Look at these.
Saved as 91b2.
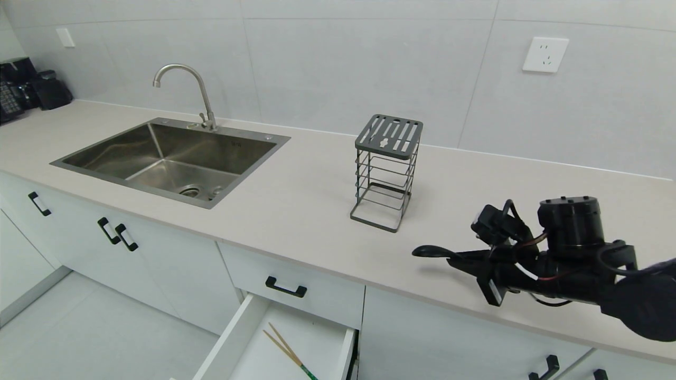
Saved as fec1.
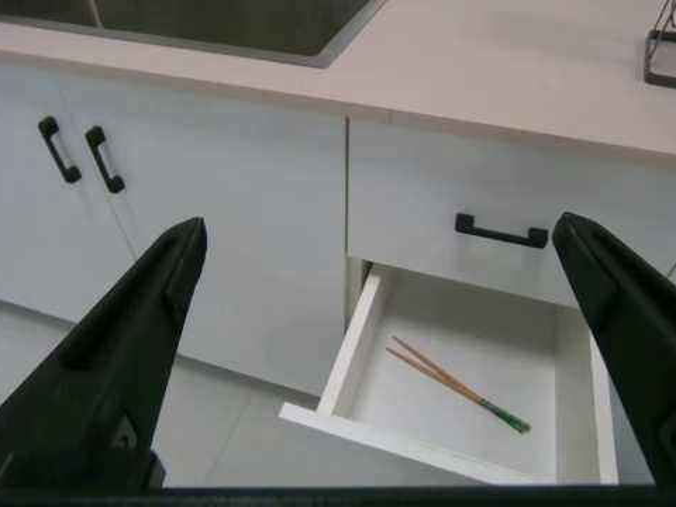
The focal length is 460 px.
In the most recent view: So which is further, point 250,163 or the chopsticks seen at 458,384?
chopsticks seen at 458,384
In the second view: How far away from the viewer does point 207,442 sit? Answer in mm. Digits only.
967
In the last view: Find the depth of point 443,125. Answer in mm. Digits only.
453
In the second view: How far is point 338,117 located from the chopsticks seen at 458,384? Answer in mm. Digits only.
432
